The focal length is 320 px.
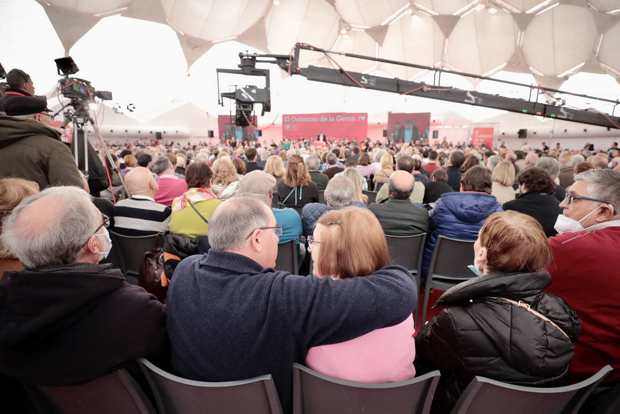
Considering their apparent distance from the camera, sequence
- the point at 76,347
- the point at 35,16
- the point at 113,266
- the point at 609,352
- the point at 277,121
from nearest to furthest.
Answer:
the point at 76,347 → the point at 609,352 → the point at 113,266 → the point at 35,16 → the point at 277,121

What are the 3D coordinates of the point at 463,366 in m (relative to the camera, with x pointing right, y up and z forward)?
(0.58, -0.60, 1.21)

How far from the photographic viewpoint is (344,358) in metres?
1.16

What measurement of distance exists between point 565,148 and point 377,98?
1272 centimetres

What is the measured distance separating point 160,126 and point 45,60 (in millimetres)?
6902

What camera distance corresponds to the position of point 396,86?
700cm

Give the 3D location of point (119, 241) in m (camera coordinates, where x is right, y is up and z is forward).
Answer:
(-1.68, -0.30, 2.83)

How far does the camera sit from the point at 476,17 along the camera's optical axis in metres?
21.1

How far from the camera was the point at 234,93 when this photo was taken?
5992 millimetres

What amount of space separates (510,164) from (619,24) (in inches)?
798

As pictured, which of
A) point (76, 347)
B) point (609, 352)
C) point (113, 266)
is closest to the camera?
point (76, 347)

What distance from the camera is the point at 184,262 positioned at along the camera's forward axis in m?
1.34

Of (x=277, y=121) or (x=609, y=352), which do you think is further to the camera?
(x=277, y=121)

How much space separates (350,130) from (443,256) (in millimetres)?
17601

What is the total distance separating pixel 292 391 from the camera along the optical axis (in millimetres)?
1238

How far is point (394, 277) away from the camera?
1.22 meters

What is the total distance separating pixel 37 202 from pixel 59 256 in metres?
0.22

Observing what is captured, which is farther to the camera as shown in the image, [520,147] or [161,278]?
[520,147]

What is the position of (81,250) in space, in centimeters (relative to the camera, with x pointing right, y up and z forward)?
(-87, -16, 122)

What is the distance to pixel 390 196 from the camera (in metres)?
3.35

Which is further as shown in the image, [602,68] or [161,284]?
[602,68]

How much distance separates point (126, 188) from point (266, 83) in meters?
3.65

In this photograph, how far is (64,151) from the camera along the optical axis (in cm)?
243
